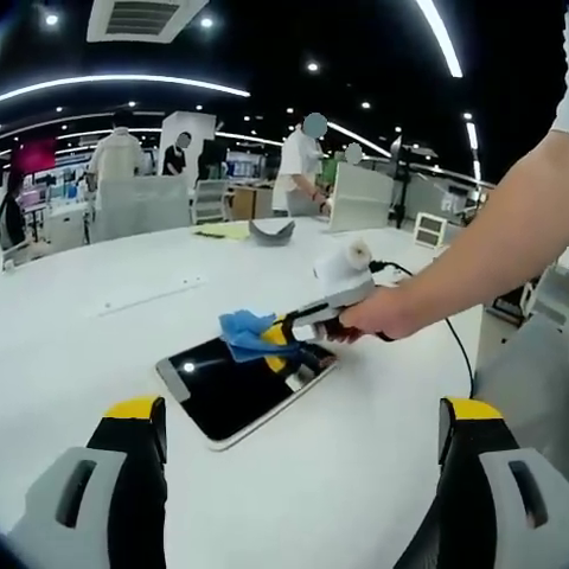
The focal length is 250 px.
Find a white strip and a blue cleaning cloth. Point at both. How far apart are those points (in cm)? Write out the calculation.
White strip: pixel (241, 94), depth: about 335.0 cm
Blue cleaning cloth: pixel (243, 328), depth: about 38.4 cm
Offset across the image: about 363.0 cm
Depth offset = 335.0 - 38.4 = 296.6 cm
Distance = sqrt(offset across the image^2 + depth offset^2) = sqrt(363.0^2 + 296.6^2) = 468.8 cm
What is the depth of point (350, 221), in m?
1.355
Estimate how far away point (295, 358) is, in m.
0.367
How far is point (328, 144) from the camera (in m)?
5.297
